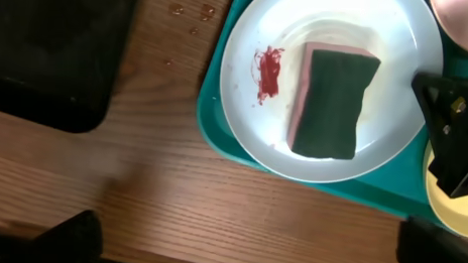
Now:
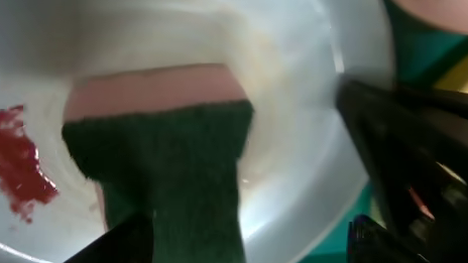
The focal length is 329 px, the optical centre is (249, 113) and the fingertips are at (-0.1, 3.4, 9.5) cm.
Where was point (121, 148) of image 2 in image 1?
[330, 65]
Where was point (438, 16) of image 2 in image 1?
out of view
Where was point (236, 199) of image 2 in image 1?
[358, 115]
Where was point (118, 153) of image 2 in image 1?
[328, 66]
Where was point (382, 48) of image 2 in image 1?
[440, 57]
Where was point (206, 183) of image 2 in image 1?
[352, 94]
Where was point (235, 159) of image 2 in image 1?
[364, 89]
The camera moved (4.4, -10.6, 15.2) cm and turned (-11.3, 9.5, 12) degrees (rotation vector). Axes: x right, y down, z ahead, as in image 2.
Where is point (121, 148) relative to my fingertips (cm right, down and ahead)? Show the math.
Match in image 1: (330, 65)
Lens distortion: small
With the camera's turn undone = (330, 65) rotated by (11.3, -9.5, -12) degrees = (258, -13)
Parallax in y = -13 - 148 = -161 px
Pixels from centre = -13 - 113 = -126 px
Depth = (focal length × move down - pixels from centre × move ahead) / parallax = (329 × (-10.6) - (-126) × 15.2) / (-161) = (-3487.4 - (-1915.2)) / (-161) = -1572.2 / (-161) = 9.8 cm
Right of the camera = (x - centre x) × depth / focal length = (121 - 249) × 9.8 / 329 = -3.8 cm
Down from the camera = (y - centre y) × depth / focal length = (148 - 113) × 9.8 / 329 = 1.0 cm
Offset = (right, down, depth) - fingertips = (-3.8, 1.0, 9.8) - (-0.1, 3.4, 9.5) = (-3.7, -2.4, 0.3) cm
Between the fingers? no
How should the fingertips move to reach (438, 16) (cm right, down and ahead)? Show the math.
Match in image 1: out of view, so can't triangulate
Depth by eye ≈ 13.5 cm
Right of the camera = (x - centre x) × depth / focal length = (438 - 249) × 13.5 / 329 = 7.8 cm
Down from the camera = (y - centre y) × depth / focal length = (16 - 113) × 13.5 / 329 = -4.0 cm
Offset = (right, down, depth) - fingertips = (7.8, -4.0, 13.5) - (-0.1, 3.4, 9.5) = (7.9, -7.4, 4.0) cm
Between the fingers? no
